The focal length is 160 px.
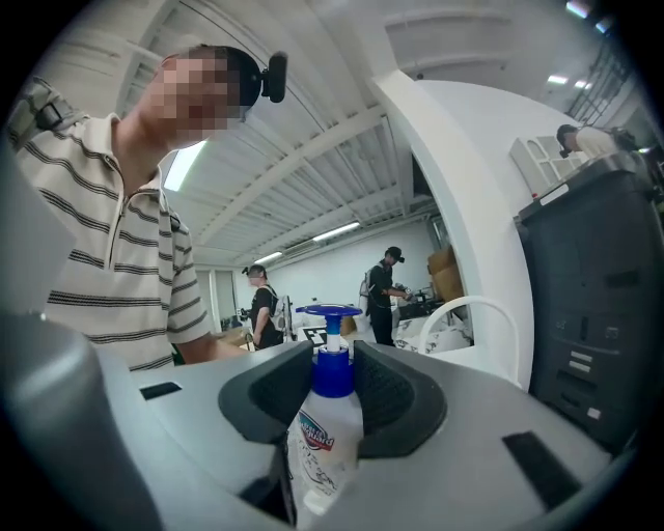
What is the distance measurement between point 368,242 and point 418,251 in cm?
125.6

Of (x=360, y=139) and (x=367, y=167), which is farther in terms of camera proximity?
(x=367, y=167)

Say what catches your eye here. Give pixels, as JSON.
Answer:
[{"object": "white soap dispenser", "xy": [327, 441]}]

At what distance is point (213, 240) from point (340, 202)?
3080mm

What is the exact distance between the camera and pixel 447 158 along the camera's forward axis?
1.843ft

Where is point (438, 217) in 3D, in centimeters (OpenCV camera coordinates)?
(161.7, -71.4, 208.2)

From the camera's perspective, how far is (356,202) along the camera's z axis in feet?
9.945

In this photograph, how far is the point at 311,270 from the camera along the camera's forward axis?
4607 millimetres

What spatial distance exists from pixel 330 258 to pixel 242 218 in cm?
246.4

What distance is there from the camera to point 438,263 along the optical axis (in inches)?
58.93

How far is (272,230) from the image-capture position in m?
3.616

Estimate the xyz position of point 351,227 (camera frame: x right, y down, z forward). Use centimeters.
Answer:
(41.8, -80.6, 341.3)

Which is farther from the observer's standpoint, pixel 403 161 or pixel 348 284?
pixel 348 284

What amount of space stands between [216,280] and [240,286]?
0.746 m

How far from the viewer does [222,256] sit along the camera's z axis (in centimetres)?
379.2

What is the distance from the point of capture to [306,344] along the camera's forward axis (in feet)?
0.323

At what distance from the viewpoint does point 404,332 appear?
1044mm
